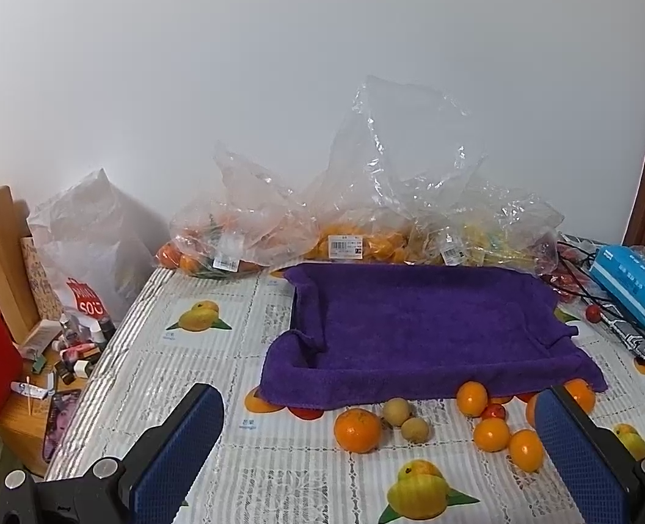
1. Give an estimate of the distance between pixel (512, 356) and pixel (494, 47). Measure in cm. Round it. Just the number.
51
2. Tell me which of pixel (512, 356) and pixel (124, 239) is more distant from the lens.
pixel (124, 239)
3. Along the viewing direction, how far away is pixel (237, 84)? Measure in cm. Round it. Just the number.
58
4. Next, the distance between pixel (124, 239) and pixel (499, 111). Measure in cm. Round it. Just the number.
70
